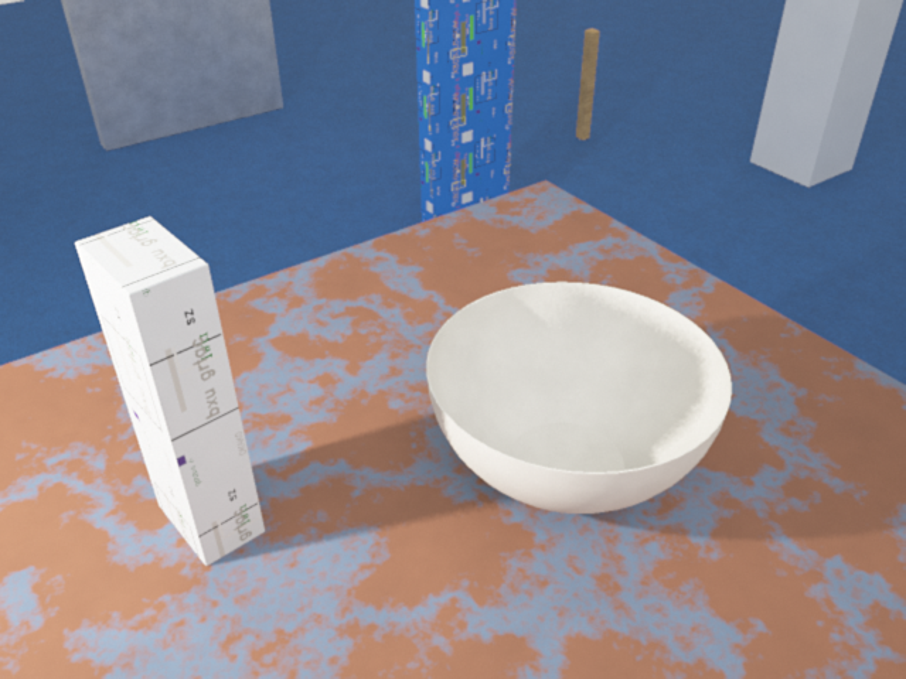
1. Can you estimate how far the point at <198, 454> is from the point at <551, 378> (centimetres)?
34
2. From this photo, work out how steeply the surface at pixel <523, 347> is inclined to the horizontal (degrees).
59
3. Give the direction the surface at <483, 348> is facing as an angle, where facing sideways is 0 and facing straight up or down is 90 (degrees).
26
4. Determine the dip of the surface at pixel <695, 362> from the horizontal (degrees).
75
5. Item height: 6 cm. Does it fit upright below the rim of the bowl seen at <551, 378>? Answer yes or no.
Yes.
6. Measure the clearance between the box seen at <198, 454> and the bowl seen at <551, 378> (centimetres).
14
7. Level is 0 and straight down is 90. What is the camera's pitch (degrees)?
37
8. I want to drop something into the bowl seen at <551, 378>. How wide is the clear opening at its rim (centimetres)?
24
